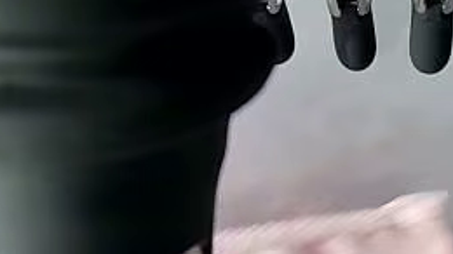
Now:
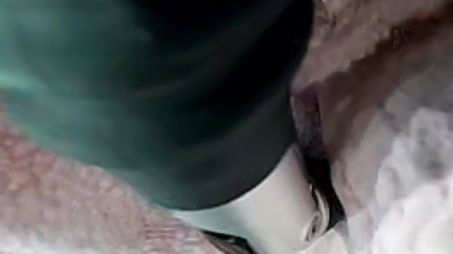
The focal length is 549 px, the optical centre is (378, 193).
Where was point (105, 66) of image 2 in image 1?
on the gripper
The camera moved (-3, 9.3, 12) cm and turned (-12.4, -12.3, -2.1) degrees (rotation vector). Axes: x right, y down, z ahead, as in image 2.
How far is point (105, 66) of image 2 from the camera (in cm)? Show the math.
Same point in image 1: it moves with the camera, so can't triangulate
Depth by eye: about 6.8 cm
